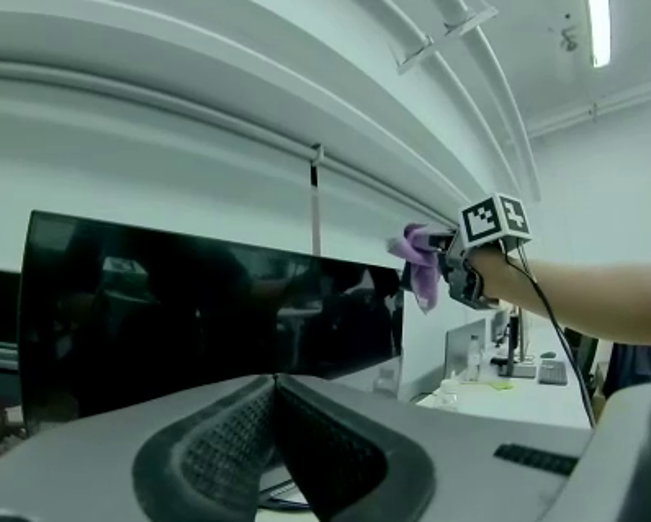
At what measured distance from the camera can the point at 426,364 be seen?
151.6 centimetres

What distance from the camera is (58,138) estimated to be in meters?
0.38

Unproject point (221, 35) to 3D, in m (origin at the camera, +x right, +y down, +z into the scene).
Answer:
(-0.306, -0.755, 0.591)

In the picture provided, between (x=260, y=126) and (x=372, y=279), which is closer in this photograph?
(x=372, y=279)

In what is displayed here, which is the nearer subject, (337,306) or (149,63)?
(337,306)

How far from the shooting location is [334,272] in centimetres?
41.6

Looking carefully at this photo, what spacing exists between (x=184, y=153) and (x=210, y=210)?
208 mm

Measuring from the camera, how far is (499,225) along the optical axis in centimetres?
31.0

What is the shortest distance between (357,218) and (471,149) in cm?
137.9

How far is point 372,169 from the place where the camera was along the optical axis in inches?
48.77

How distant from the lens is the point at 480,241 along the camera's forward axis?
1.088 feet

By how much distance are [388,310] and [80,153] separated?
883 mm

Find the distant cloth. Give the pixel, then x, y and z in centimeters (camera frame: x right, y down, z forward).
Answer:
[419, 261], at (17.4, 0.0, 45.9)

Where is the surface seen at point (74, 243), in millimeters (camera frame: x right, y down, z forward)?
(-234, -16, 160)

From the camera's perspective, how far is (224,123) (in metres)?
0.74

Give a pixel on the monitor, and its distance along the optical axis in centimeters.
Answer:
[192,329], 24.1 centimeters

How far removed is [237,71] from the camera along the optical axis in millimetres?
593

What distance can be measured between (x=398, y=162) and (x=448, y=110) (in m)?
0.58
